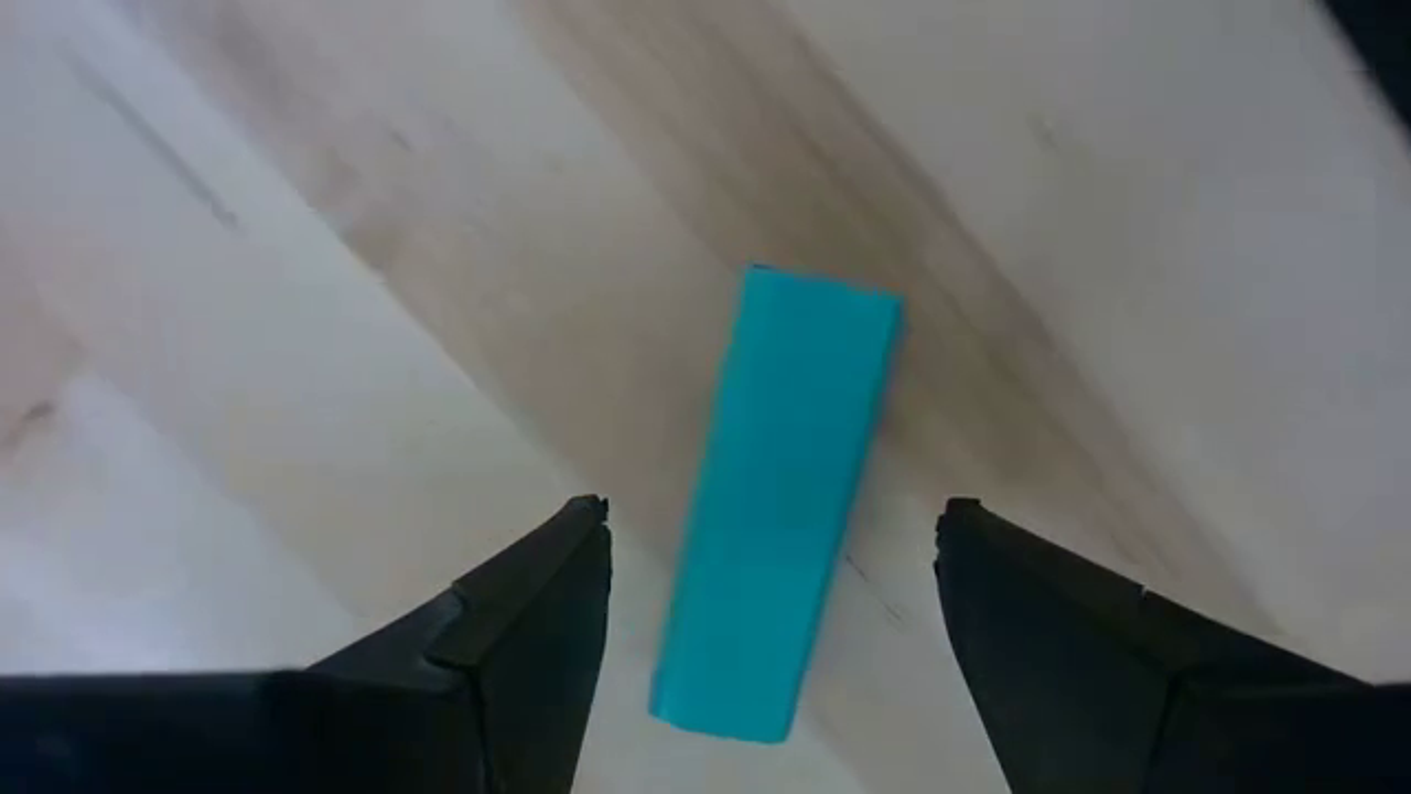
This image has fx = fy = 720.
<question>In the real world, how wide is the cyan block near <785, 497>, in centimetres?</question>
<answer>The cyan block near <785, 497>: about 2.5 centimetres.</answer>
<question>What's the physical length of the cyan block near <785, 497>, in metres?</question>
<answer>0.075 metres, roughly.</answer>
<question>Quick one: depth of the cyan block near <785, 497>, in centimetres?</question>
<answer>About 11.0 centimetres.</answer>
